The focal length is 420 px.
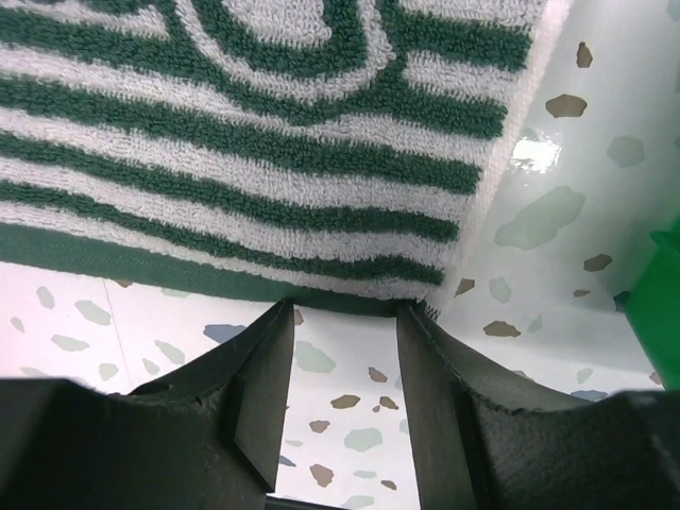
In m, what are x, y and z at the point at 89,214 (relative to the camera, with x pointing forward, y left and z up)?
(0.137, 0.086, 0.016)

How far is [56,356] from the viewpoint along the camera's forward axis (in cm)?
19.1

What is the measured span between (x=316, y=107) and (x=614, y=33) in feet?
0.252

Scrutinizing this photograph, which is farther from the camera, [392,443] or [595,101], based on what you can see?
[392,443]

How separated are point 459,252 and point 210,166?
0.271ft

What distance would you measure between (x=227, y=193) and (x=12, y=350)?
0.148 meters

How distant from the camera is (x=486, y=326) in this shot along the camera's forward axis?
0.508 ft

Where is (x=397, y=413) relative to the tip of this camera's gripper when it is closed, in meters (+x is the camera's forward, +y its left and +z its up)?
(0.038, -0.024, -0.050)

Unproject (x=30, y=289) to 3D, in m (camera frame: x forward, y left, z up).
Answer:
(0.170, 0.131, -0.012)

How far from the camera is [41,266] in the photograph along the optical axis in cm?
15.4

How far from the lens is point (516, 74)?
0.105 metres

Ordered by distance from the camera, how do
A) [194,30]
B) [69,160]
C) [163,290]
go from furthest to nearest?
[163,290] → [69,160] → [194,30]

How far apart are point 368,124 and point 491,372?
72mm

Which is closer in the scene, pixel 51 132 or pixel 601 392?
pixel 51 132

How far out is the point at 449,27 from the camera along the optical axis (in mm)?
101

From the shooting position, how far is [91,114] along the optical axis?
0.118 metres

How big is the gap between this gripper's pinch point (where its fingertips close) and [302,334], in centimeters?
2.7

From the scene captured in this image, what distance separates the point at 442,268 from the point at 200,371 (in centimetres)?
8.6

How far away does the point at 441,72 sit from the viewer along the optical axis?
0.349ft

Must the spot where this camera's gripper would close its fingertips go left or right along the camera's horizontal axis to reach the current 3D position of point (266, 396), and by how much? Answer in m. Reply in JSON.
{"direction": "left", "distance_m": 0.018}

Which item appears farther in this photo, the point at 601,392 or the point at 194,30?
the point at 601,392

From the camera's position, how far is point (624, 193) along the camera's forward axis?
123mm

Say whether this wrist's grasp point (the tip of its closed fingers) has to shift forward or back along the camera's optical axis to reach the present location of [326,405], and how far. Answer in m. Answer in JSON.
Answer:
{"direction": "forward", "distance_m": 0.040}

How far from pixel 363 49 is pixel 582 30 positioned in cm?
5.4

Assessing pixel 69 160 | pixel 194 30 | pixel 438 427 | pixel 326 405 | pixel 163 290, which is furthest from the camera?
pixel 326 405

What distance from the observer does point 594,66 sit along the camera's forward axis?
10.6cm

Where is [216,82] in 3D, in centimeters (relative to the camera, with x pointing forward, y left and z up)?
(11.1, 3.6, 4.8)
